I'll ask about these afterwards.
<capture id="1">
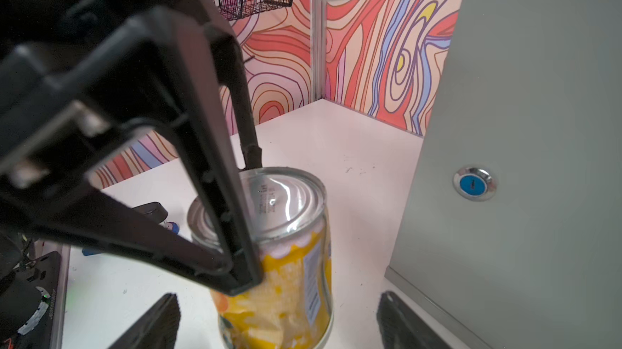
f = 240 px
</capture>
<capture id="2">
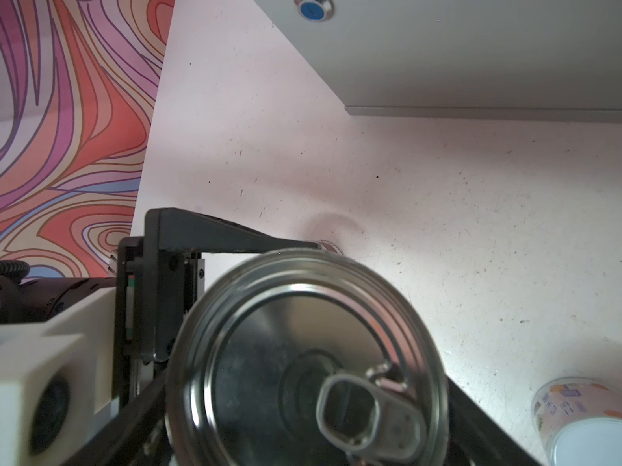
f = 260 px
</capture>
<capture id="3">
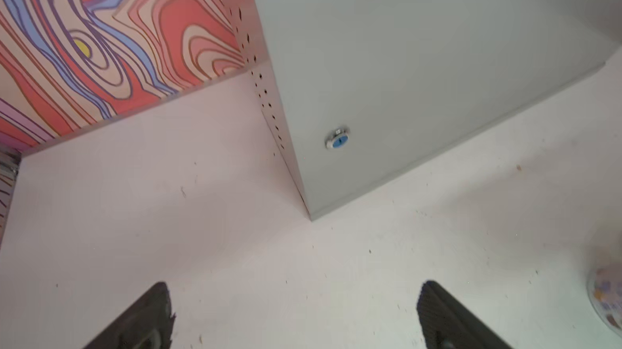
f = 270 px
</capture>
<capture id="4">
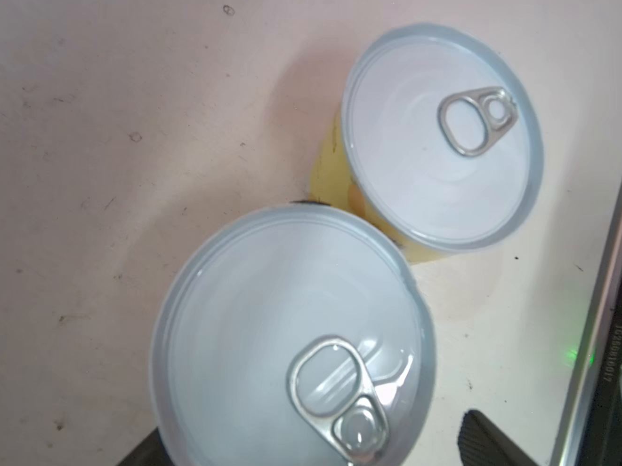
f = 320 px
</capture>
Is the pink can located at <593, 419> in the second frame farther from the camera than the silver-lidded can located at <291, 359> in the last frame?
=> Yes.
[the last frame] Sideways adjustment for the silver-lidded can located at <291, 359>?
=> Left 0.8 centimetres.
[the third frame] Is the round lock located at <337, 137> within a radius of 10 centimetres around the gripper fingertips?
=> No.
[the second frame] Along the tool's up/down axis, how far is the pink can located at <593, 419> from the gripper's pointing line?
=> Down 9.8 centimetres.
